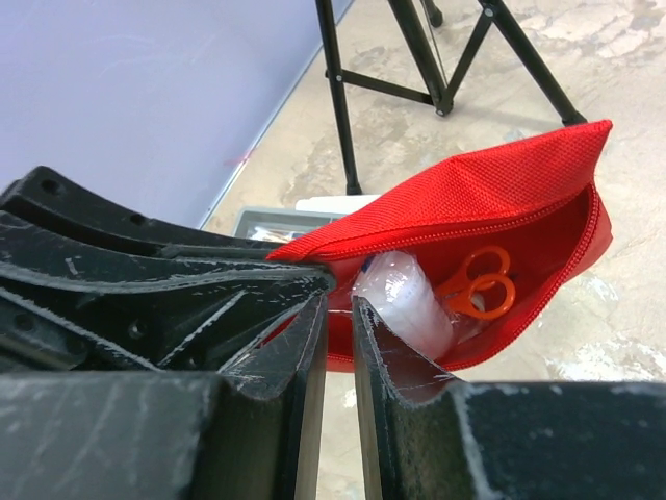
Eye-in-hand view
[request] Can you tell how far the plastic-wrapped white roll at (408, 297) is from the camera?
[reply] 16 cm
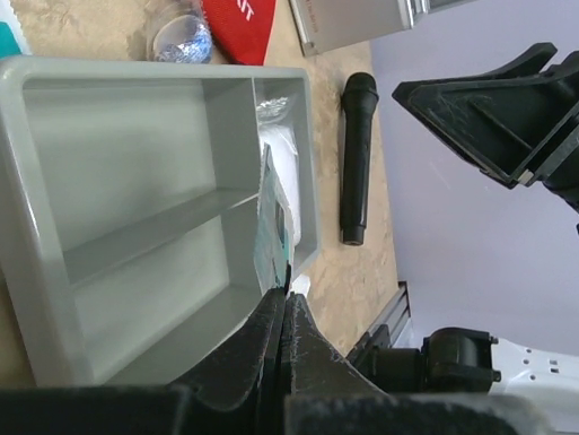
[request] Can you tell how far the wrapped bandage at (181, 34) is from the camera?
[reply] 25 cm
